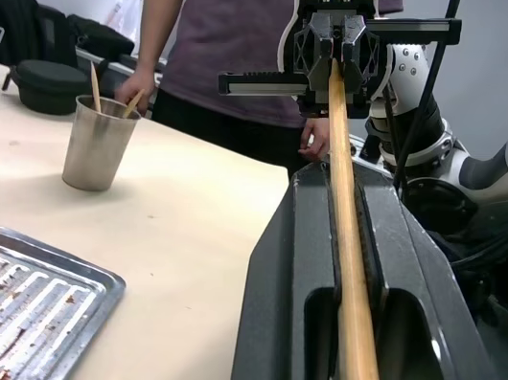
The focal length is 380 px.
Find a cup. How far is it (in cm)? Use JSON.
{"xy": [96, 143], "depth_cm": 38.7}
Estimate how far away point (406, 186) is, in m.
0.35
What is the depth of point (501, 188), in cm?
32.3
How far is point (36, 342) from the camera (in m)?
0.20
